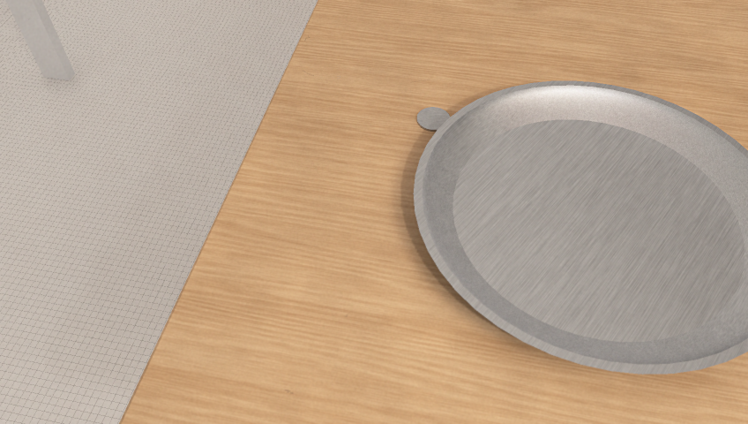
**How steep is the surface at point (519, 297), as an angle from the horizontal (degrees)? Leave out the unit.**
0

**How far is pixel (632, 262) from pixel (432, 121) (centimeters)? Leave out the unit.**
14.7

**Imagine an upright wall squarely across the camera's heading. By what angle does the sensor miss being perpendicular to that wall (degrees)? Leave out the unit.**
40

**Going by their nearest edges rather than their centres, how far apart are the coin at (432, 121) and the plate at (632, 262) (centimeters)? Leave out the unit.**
1.4

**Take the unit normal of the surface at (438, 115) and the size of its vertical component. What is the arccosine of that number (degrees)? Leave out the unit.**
0

